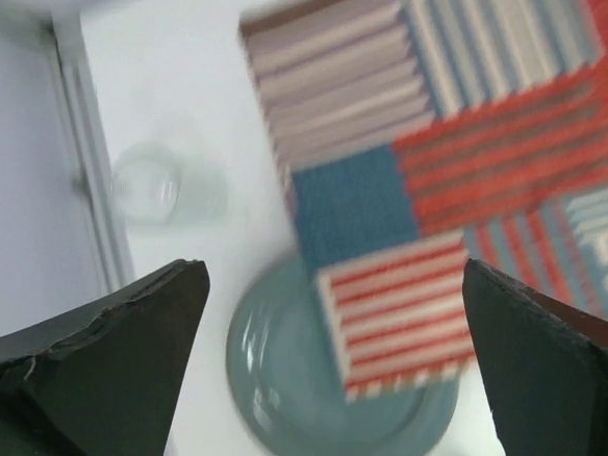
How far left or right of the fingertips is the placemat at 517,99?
Right 16.7cm
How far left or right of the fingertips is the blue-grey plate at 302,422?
Left 3.1cm
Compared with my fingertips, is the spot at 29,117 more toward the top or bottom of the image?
Top
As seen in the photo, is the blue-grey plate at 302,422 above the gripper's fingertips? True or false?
False
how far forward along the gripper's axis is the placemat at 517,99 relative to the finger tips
26.0cm
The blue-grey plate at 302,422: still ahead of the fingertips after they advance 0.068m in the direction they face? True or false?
False
